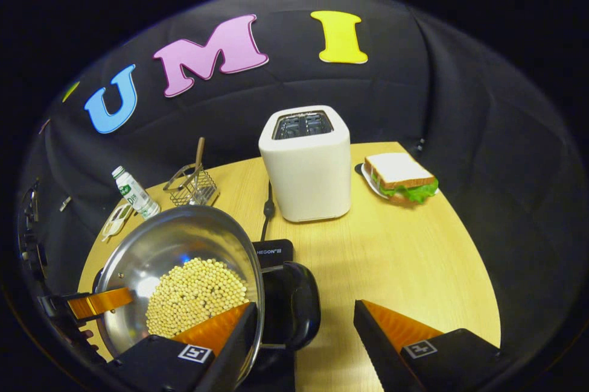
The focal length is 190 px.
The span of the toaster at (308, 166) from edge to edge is 11.5 centimeters.
